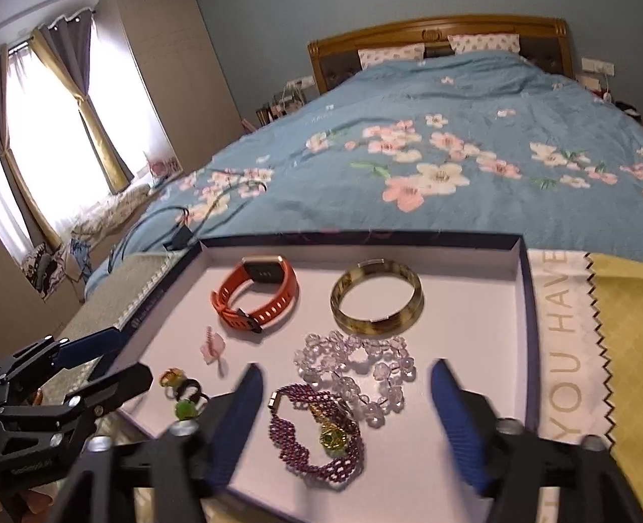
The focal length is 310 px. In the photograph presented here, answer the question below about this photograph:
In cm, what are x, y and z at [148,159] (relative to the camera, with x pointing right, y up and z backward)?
(-152.9, 92.0, -231.5)

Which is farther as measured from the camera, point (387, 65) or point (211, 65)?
point (211, 65)

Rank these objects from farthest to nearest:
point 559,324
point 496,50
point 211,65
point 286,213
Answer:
1. point 211,65
2. point 496,50
3. point 286,213
4. point 559,324

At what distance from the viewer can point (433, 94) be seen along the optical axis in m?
0.98

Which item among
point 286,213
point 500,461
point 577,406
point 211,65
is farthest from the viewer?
point 211,65

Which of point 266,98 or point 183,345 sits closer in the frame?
point 183,345

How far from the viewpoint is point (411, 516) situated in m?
0.10

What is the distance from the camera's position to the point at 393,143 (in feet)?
1.90

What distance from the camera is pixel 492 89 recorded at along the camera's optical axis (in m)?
1.07

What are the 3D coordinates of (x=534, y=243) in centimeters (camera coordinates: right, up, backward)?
(24.2, 2.6, -29.3)

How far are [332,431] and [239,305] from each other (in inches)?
5.54

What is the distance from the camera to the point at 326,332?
0.20 metres

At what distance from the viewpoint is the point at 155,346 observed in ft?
0.80

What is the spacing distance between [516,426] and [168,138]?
8.552 ft

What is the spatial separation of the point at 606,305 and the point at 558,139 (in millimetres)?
684

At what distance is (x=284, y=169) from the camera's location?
2.740 ft

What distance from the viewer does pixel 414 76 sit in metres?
1.39

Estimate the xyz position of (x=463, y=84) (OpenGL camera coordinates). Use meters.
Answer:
(0.633, 0.845, -1.164)

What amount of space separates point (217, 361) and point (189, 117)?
8.577ft

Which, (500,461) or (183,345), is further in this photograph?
(183,345)

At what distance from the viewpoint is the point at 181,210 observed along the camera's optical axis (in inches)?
31.95

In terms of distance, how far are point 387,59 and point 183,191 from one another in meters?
1.49

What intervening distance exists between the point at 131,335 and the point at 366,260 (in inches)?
8.46
